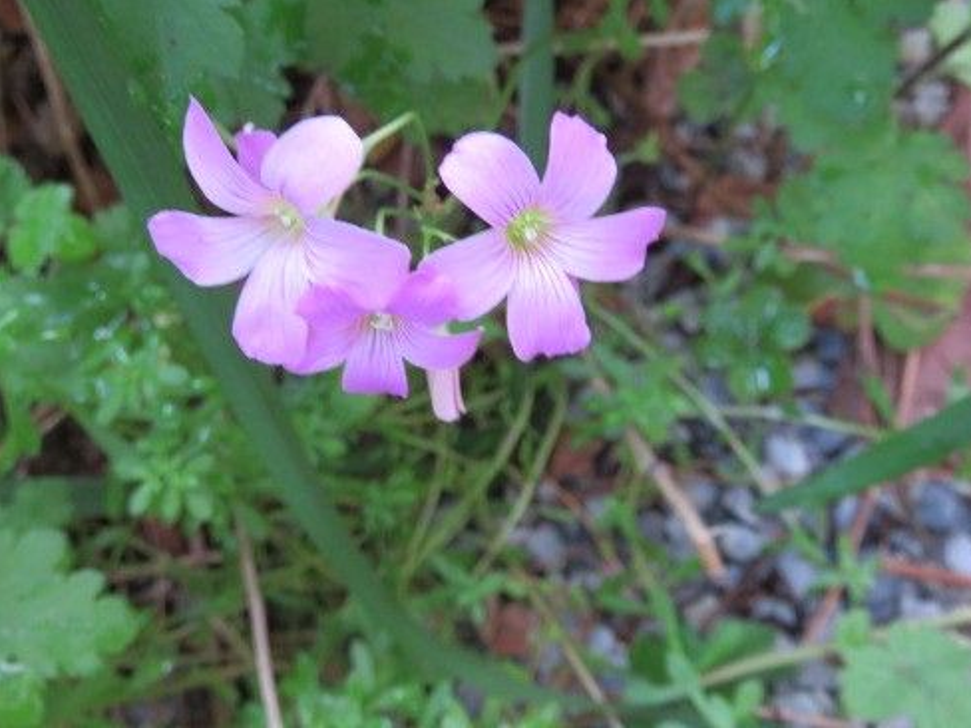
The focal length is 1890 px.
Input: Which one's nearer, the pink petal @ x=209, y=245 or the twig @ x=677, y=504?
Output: Closer: the pink petal
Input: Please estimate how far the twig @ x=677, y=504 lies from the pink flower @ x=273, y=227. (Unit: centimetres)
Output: I'd say 13.0 centimetres.
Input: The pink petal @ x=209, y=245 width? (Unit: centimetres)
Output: Around 0.7 centimetres across.
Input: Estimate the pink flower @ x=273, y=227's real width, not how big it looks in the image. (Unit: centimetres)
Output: Around 2.7 centimetres across.
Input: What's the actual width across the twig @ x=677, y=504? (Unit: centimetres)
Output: Around 0.3 centimetres across.
